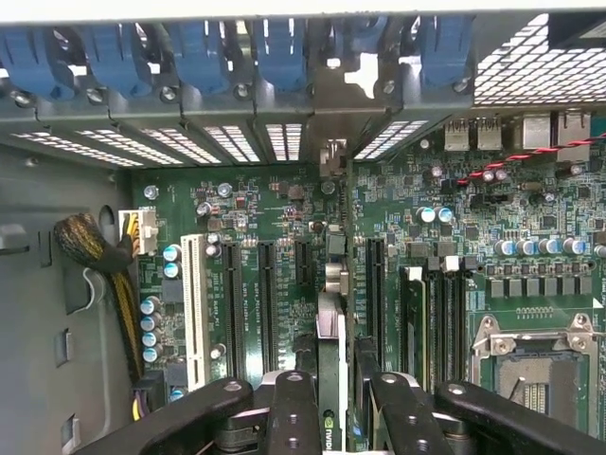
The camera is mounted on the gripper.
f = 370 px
Input: Compared with the CPU socket at (x=540, y=370), is pixel (x=170, y=121) farther from the camera? Write 1 for yes and 0 for no.
Output: 0
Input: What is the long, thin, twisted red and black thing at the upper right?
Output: It is a twisted pair of electrical wires.
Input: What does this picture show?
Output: A black robotic gripper is reaching into an open computer case, around a card standing upright among the slots of a green circuit board.
Input: Is it pixel (x=508, y=73) or pixel (x=602, y=177) that's closer to the camera?
Output: Pixel (x=508, y=73).
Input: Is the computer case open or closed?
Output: The case is open, with the parts inside exposed.
